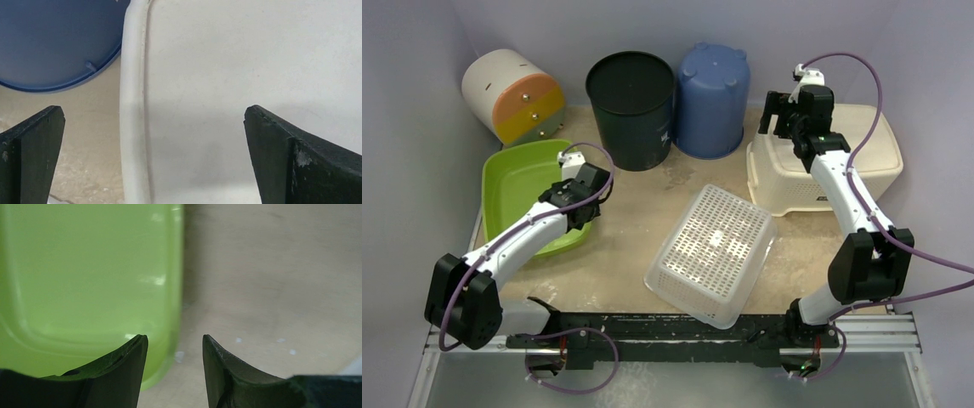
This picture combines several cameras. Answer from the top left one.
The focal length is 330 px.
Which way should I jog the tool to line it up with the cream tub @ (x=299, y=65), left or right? Right.
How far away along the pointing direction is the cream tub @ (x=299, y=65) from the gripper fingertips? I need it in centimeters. 4.1 centimeters.
